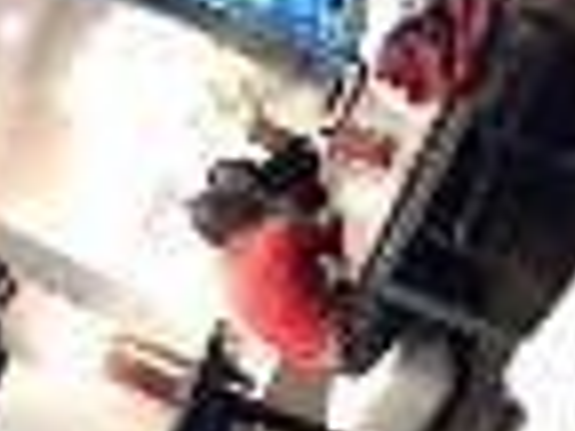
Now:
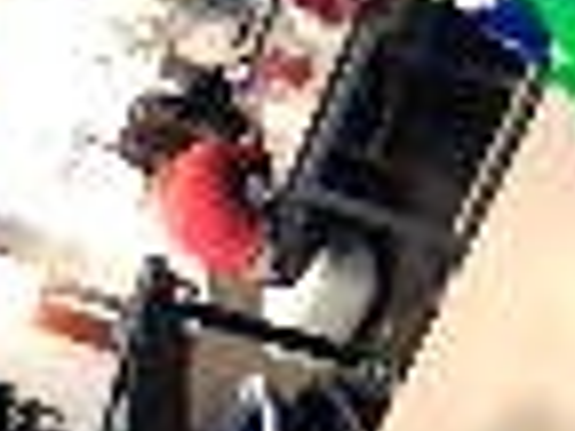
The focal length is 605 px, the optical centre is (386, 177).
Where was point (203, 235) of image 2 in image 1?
[272, 314]
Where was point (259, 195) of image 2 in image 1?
[335, 275]
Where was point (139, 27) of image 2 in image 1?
[230, 89]
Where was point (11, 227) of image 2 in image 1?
[89, 277]
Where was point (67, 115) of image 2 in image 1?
[154, 173]
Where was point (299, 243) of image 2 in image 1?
[370, 333]
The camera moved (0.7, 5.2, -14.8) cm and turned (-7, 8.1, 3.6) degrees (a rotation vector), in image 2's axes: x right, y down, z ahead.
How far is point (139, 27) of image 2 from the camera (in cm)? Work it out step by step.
Match in image 1: (230, 89)
Lens distortion: too large to triangulate
Depth by eye ≈ 601.1 cm
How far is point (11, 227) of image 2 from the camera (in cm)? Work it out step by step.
Match in image 1: (89, 277)
Lens distortion: too large to triangulate
Depth by eye ≈ 560.1 cm
